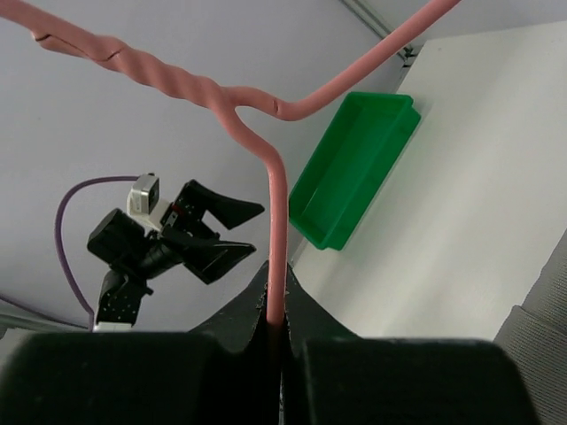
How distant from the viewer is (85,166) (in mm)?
753

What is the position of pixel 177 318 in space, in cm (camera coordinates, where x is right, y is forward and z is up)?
(-29.3, 95.9, -28.5)

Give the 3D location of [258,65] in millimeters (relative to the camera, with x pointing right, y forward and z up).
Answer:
(-59, 809, 350)

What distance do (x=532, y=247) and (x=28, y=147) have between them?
91.2 cm

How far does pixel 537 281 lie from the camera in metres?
0.443

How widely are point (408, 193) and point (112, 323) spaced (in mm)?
572

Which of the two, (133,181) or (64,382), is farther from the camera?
(133,181)

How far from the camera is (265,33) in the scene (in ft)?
2.587

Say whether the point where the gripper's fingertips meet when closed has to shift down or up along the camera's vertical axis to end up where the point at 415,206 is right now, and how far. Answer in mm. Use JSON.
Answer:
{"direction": "up", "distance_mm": 37}

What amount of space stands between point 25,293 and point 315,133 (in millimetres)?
805

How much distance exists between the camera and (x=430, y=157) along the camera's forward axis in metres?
0.677

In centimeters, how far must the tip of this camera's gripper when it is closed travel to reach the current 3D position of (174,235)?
32.9

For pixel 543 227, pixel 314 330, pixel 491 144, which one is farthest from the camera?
pixel 491 144

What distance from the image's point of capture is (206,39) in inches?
29.60

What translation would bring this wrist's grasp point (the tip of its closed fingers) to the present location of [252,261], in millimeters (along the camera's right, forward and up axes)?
(-85, 831, -110)

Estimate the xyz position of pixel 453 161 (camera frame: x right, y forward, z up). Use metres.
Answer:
(0.309, 0.628, 0.098)

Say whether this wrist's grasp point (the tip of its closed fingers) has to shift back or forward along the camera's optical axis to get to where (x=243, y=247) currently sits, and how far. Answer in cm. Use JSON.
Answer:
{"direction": "forward", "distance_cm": 30.5}

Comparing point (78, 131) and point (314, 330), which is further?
point (78, 131)

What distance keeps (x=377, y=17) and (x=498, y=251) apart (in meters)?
0.638

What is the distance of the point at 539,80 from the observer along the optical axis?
0.552 m

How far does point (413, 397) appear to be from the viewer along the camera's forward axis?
1.19 inches

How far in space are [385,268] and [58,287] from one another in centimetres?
75.4

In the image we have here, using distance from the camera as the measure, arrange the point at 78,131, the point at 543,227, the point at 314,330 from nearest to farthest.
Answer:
the point at 314,330
the point at 543,227
the point at 78,131

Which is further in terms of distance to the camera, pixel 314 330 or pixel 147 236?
pixel 147 236

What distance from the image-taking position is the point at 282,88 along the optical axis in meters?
0.846

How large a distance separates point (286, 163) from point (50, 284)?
0.645 meters

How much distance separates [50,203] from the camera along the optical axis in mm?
753
